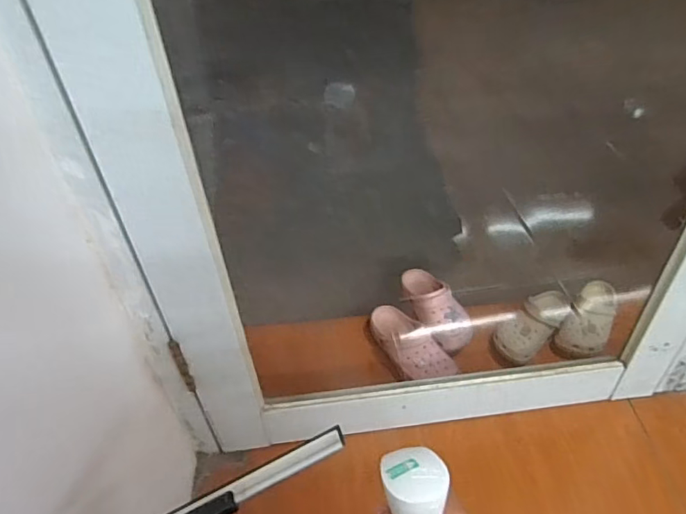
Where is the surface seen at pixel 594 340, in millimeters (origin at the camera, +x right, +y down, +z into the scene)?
(599, 199, 1232)

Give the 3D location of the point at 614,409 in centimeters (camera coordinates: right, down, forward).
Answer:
(51.8, 29.2, 98.1)

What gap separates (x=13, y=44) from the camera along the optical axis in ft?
1.560

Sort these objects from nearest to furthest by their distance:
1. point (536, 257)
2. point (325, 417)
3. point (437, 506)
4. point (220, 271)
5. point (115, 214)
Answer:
point (437, 506) → point (115, 214) → point (220, 271) → point (325, 417) → point (536, 257)

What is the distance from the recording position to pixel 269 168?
2453mm

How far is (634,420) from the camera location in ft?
3.165

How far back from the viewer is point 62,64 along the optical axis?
493mm

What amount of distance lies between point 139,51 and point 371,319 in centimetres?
92.4

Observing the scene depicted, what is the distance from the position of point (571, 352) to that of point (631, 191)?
3.043 ft

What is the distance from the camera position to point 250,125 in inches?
106.12

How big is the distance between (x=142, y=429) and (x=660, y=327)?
0.806m

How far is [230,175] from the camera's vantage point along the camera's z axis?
2423 millimetres

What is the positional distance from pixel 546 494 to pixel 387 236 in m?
1.179

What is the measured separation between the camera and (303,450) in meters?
0.399

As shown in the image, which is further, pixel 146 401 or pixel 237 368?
pixel 237 368

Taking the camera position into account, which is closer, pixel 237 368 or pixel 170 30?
pixel 237 368

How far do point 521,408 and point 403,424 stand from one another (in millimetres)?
211

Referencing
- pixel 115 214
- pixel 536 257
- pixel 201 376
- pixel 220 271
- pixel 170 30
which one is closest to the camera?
pixel 115 214

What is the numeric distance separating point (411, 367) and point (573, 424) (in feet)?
1.191

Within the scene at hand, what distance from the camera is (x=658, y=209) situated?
5.877ft

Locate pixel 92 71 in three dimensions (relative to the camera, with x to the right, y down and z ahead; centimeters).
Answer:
(-22.1, -16.4, 49.8)

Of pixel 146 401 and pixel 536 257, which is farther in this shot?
pixel 536 257

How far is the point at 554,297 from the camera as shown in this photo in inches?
52.12
